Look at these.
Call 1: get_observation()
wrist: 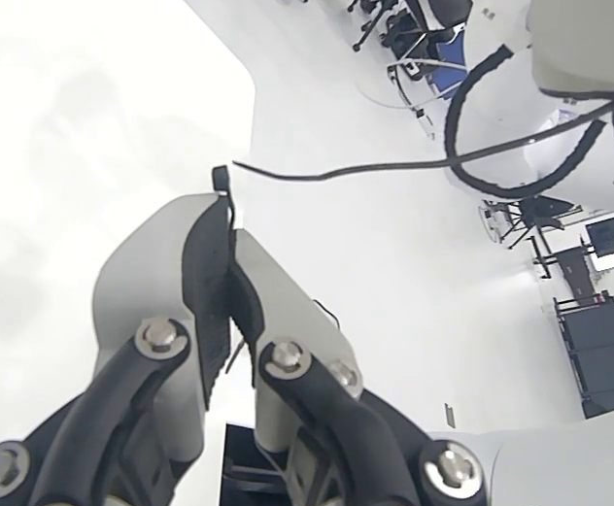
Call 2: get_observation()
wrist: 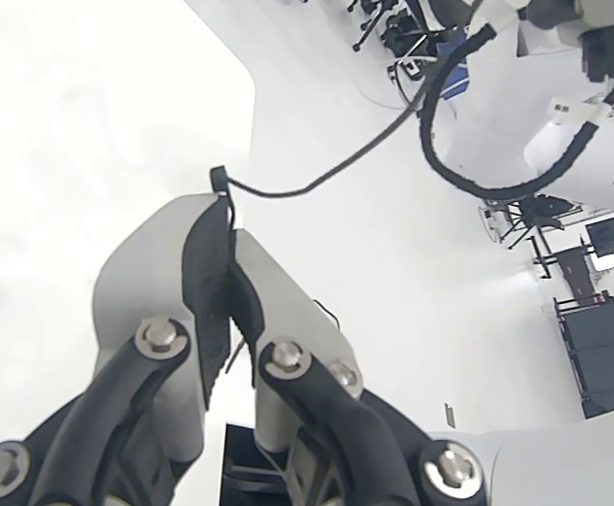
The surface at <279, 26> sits 2.6 metres from the camera.
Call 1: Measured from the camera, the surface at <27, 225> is 0.3 metres away.
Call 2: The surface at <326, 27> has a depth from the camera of 3.2 metres.
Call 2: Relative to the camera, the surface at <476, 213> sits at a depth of 4.6 metres.
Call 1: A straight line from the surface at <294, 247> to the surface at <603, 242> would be 4.4 metres long.
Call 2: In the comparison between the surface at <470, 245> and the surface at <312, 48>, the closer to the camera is the surface at <312, 48>.
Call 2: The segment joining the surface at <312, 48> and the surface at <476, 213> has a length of 2.5 metres.
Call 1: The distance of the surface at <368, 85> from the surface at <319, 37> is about 0.7 metres.
